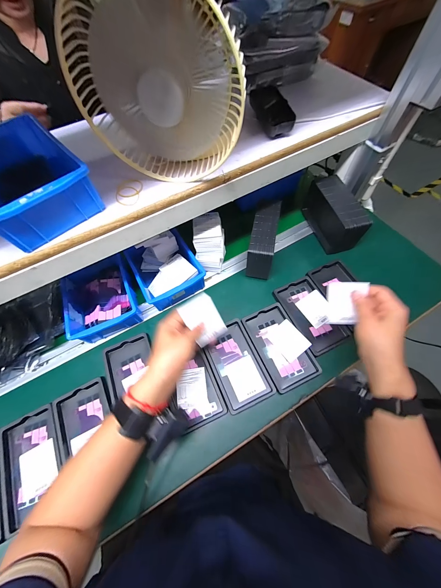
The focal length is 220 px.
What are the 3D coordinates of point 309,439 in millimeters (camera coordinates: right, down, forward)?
(301, 490, 736)

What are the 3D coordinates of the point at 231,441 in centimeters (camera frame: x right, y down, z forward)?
(1.8, 25.4, 37.7)

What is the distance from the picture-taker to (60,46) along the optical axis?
0.21 meters

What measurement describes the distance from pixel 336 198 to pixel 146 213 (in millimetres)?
417

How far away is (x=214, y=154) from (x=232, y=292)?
0.953 ft

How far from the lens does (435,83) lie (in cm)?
33.4

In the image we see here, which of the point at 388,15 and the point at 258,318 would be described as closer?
the point at 258,318

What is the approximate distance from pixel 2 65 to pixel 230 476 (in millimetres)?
1090

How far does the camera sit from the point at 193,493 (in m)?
0.41

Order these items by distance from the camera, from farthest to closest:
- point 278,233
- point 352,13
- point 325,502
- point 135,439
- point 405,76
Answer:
point 352,13, point 325,502, point 278,233, point 405,76, point 135,439

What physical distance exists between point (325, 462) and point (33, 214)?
94.2 centimetres

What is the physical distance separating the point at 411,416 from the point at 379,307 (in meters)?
0.15

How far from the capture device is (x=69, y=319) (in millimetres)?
427

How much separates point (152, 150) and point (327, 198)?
37.6cm

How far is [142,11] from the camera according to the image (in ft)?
0.72

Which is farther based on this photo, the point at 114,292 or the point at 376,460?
the point at 114,292

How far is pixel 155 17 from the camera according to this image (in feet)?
0.73

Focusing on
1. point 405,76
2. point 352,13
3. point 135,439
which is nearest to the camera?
point 135,439

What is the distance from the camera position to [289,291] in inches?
19.48

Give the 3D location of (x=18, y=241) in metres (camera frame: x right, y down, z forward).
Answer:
(-0.246, -0.064, 0.266)

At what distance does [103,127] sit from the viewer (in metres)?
0.29

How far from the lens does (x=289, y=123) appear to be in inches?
13.96

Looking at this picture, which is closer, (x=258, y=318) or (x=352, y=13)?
(x=258, y=318)
